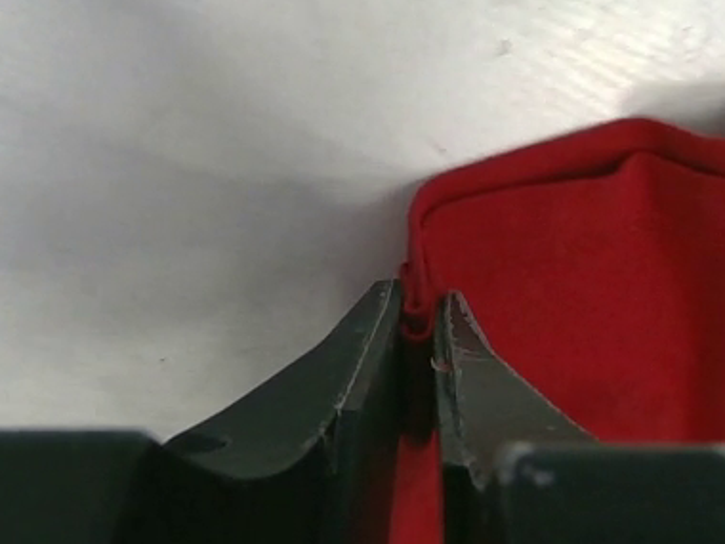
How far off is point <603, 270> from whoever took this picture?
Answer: 18.3 cm
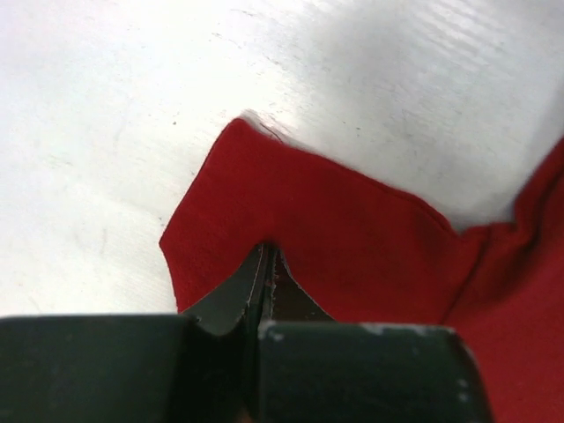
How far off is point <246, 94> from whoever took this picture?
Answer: 12.0 cm
